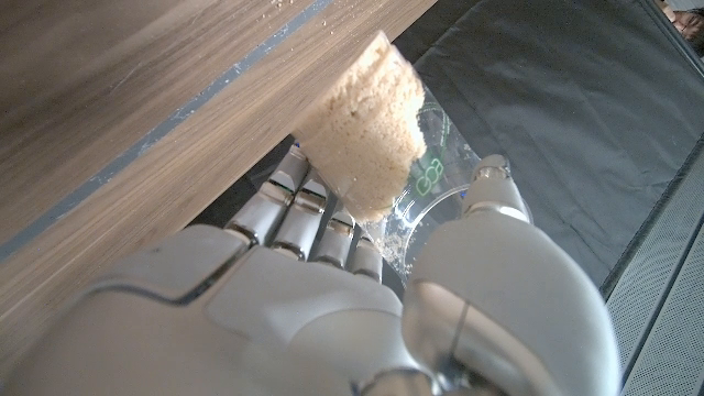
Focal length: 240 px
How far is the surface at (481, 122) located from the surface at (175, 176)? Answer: About 68.1 cm, straight-line.
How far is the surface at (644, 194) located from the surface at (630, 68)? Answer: About 36.4 cm, straight-line.
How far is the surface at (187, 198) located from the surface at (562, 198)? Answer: About 90.4 cm, straight-line.
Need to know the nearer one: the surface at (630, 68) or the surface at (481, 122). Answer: the surface at (481, 122)
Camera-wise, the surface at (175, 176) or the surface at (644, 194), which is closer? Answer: That would be the surface at (175, 176).
